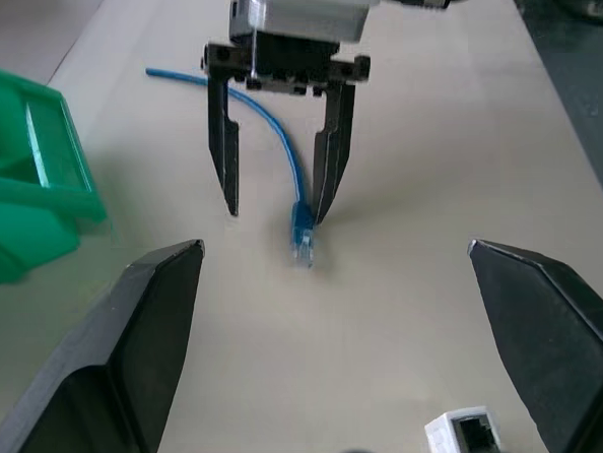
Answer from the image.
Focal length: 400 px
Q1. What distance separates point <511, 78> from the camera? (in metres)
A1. ~0.293 metres

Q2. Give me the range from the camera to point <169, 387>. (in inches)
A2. ~3.0 inches

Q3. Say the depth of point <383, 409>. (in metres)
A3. ~0.170 metres

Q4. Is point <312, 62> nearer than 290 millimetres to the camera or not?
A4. yes

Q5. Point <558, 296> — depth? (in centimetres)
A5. ~7.1 centimetres

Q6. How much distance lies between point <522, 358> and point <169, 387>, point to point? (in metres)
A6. ~0.071 metres

